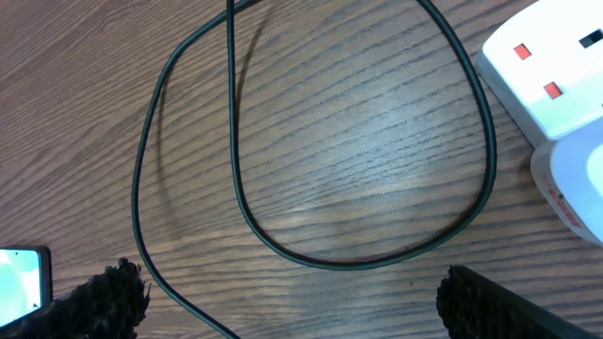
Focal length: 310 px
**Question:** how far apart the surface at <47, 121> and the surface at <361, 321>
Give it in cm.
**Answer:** It's about 34.1 centimeters.

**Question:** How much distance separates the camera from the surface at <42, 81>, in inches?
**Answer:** I'd estimate 12.0 inches.

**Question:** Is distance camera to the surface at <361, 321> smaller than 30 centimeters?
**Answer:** Yes

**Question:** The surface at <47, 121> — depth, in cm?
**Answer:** The surface at <47, 121> sits about 30.1 centimeters away.

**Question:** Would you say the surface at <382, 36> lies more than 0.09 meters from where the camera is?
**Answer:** Yes

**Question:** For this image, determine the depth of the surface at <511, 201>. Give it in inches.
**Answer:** Estimated at 6.4 inches.

